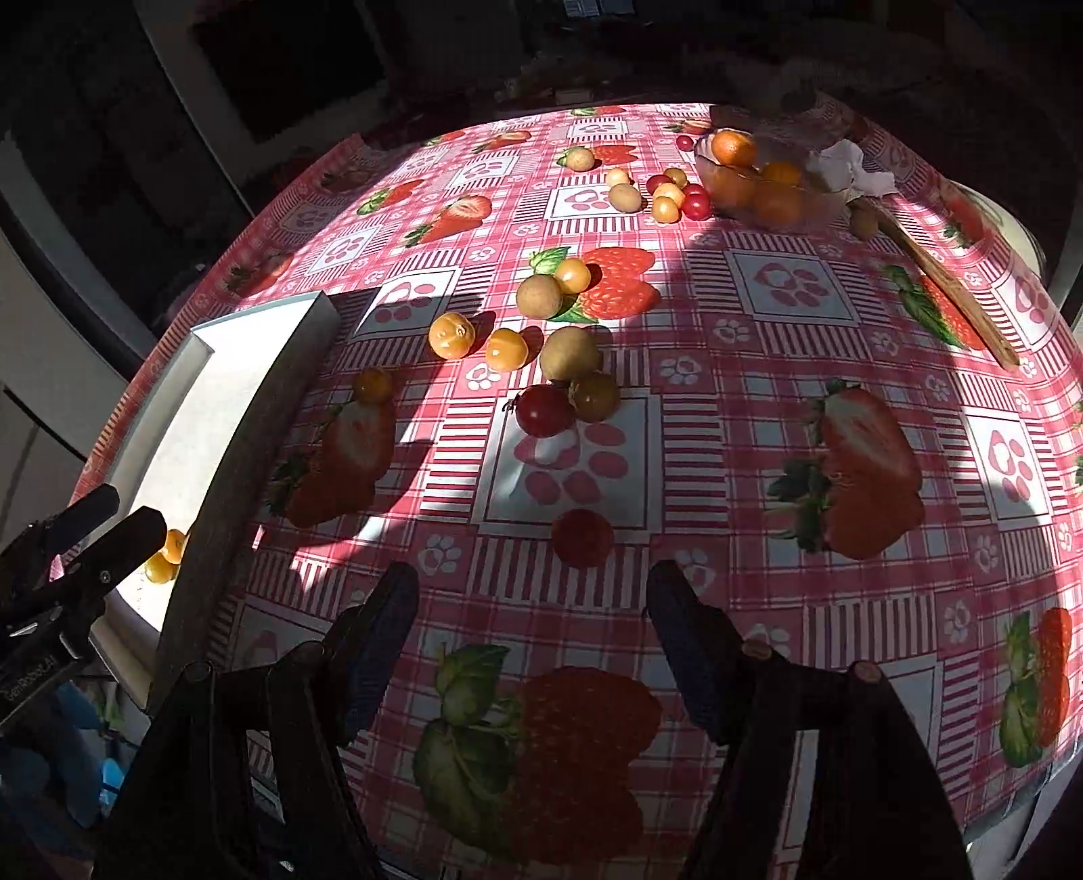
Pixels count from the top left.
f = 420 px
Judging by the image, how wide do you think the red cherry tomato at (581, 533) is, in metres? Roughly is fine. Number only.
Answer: 0.02
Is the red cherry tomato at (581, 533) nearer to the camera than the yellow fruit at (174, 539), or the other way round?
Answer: red cherry tomato
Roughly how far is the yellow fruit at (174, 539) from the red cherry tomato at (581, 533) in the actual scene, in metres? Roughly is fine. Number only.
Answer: 0.24
